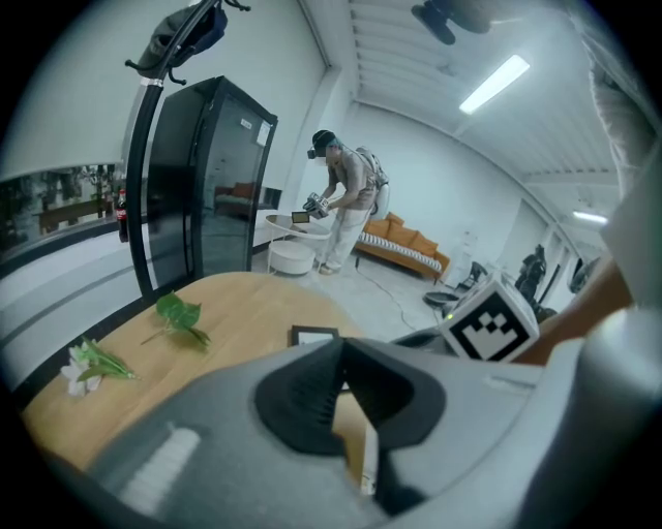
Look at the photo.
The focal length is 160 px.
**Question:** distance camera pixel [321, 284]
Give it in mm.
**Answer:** Its depth is about 1452 millimeters.

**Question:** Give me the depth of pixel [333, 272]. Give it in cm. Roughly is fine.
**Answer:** It's about 173 centimeters away.

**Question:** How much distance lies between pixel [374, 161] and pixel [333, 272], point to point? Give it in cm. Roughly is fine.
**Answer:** Close to 121 centimeters.

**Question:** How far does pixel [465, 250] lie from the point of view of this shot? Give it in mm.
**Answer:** Depth: 2486 millimeters.

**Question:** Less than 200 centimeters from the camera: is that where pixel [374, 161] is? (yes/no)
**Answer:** Yes.

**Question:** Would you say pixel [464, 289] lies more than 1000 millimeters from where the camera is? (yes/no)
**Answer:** Yes.

